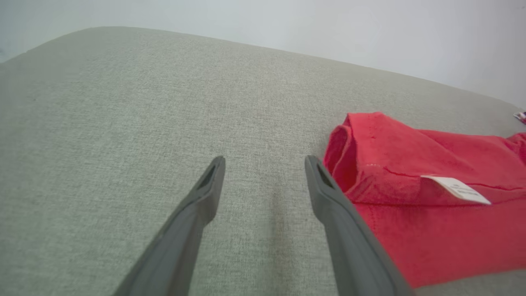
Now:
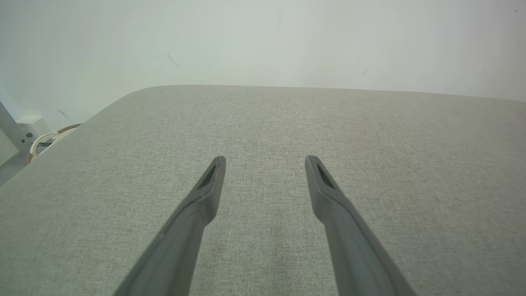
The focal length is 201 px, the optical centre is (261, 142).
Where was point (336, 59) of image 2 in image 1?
[329, 27]
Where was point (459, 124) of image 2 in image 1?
[451, 113]
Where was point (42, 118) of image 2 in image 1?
out of view
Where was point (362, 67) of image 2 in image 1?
[355, 41]
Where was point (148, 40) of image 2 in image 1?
out of view
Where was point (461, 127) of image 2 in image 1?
[453, 116]
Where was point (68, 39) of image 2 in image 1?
out of view
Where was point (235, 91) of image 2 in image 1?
[209, 42]
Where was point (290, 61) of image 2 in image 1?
[279, 21]
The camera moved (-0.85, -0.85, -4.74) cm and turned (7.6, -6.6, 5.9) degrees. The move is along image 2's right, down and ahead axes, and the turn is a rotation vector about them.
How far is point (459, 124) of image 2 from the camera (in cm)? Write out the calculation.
Match in image 1: (451, 113)
Lens distortion: too large to triangulate
Estimated depth ≈ 29.0 cm
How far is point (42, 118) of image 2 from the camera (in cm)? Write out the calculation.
Match in image 1: out of view, so can't triangulate
Estimated depth ≈ 66.9 cm
